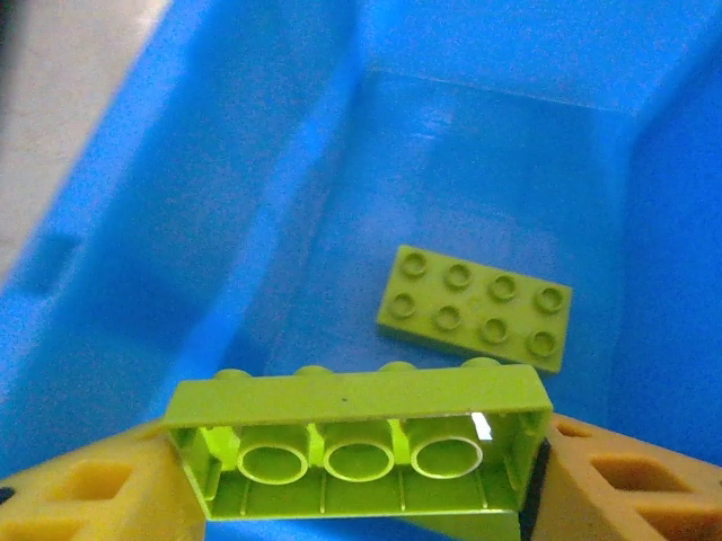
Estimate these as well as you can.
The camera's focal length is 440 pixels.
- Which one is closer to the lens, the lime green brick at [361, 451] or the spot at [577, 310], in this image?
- The lime green brick at [361, 451]
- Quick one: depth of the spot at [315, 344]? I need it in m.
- 0.182 m
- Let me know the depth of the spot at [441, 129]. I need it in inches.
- 8.5 in
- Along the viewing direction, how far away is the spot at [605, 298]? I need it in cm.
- 18.3 cm
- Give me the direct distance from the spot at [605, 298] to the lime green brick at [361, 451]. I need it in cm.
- 14.5 cm
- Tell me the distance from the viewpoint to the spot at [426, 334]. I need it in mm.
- 172 mm
